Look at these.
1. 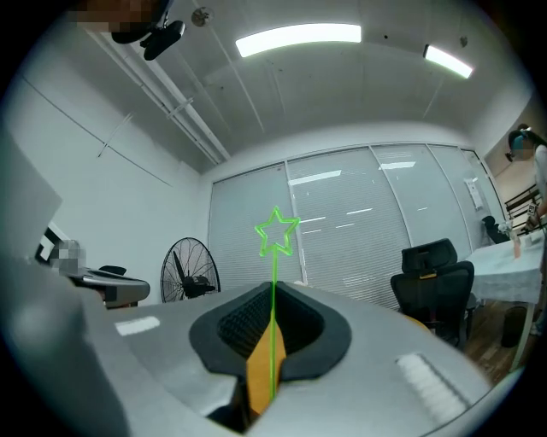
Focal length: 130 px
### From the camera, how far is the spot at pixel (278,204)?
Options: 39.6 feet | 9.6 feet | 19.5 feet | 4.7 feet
4.7 feet

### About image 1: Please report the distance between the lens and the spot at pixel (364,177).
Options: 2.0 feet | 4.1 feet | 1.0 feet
4.1 feet

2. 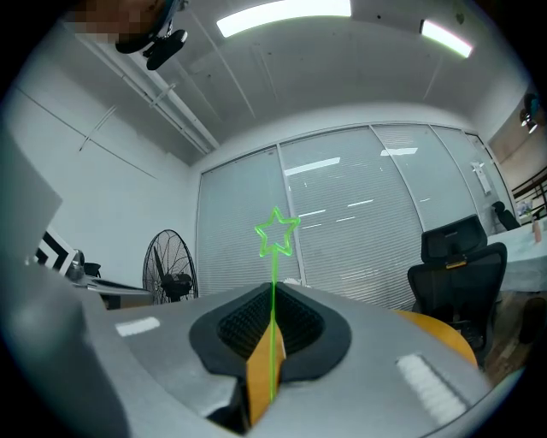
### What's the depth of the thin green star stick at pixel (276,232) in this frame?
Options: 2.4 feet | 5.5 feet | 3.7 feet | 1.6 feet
3.7 feet

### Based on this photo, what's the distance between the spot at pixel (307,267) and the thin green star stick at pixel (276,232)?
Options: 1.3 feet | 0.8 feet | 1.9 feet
1.3 feet

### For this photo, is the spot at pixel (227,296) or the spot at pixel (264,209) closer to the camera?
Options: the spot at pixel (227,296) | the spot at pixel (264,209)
the spot at pixel (227,296)

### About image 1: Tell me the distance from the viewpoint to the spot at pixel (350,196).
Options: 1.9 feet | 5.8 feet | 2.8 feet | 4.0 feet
4.0 feet

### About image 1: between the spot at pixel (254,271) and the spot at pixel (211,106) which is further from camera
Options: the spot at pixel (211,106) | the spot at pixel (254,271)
the spot at pixel (211,106)

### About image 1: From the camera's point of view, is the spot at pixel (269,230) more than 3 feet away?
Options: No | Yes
Yes

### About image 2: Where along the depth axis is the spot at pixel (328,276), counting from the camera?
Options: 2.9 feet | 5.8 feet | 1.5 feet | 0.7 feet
2.9 feet

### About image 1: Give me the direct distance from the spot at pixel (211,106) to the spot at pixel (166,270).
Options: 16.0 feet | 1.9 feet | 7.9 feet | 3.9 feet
7.9 feet

